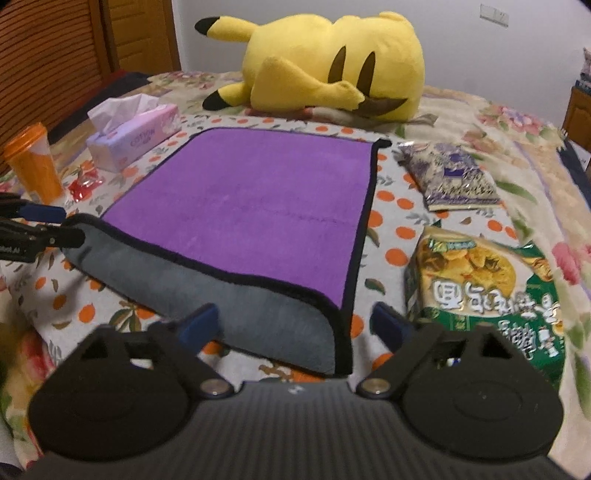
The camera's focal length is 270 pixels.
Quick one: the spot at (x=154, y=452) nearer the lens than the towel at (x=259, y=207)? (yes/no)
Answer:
Yes
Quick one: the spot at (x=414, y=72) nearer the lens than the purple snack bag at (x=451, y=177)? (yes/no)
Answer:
No
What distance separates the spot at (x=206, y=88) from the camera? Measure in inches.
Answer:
Approx. 29.3 in
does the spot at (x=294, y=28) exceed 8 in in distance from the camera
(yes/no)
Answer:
Yes
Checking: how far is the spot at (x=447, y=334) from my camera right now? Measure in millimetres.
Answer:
Approx. 80 mm
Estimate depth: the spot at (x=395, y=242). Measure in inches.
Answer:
Approx. 9.8 in
